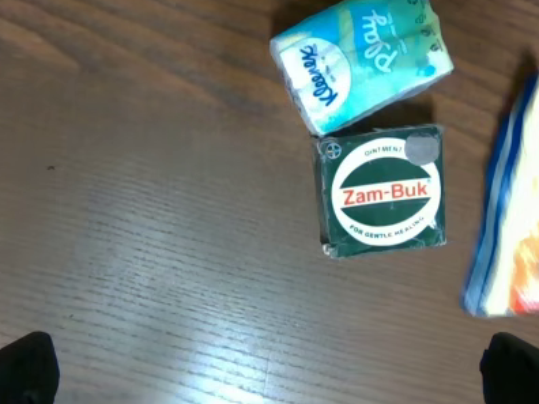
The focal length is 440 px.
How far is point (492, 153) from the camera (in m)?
0.246
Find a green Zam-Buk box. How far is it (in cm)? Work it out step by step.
Pixel: (379, 169)
Endpoints: (319, 198), (443, 185)
Span in pixels = sqrt((443 - 319)^2 + (198 - 185)^2) = 125 px
Actual span: about 6.3 cm
Depth = focal length * actual span / span in pixels = 440 * 6.3 / 125 = 22.2 cm
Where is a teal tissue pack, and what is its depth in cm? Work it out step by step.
Pixel: (361, 55)
Endpoints: (289, 89), (437, 19)
Span in pixels = sqrt((437 - 289)^2 + (89 - 19)^2) = 164 px
Actual span: about 7.5 cm
Depth = focal length * actual span / span in pixels = 440 * 7.5 / 164 = 20.1 cm
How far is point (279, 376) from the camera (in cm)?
26.9
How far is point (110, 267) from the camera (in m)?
0.251
